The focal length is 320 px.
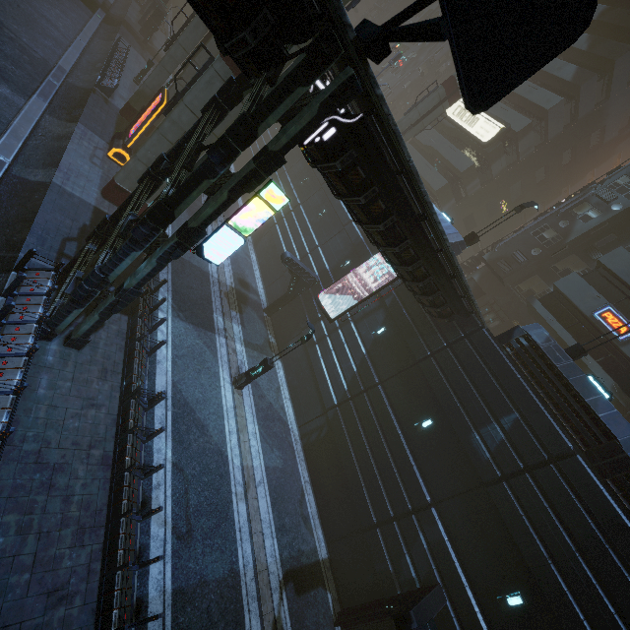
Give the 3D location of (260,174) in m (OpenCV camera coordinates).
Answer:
(-1.40, -3.59, 8.06)

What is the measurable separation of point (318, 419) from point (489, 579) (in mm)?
10125

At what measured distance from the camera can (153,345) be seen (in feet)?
45.6

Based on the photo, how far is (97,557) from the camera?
8.49m

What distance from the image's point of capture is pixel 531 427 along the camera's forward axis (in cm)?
1291

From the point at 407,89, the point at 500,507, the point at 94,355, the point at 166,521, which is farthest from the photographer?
the point at 407,89

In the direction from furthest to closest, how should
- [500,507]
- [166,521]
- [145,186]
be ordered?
[500,507]
[166,521]
[145,186]

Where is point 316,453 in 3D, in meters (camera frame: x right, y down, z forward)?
(0.08, 7.93, 18.06)

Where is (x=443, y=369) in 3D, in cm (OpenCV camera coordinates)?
(638, 272, 1566)

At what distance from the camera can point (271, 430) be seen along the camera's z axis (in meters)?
17.2

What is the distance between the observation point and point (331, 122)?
25.6ft

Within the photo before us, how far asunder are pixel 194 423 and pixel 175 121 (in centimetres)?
1386

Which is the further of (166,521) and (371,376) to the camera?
(371,376)

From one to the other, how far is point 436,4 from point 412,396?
68082mm

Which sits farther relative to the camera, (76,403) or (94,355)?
(94,355)

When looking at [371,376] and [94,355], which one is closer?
[94,355]

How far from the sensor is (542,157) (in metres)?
35.0

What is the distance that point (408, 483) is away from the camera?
14.6m

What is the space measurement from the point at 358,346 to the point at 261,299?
9702 millimetres

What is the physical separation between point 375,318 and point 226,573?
13.9 m

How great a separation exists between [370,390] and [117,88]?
2991 centimetres

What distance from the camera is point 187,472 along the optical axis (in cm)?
1191

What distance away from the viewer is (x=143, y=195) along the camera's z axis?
984cm
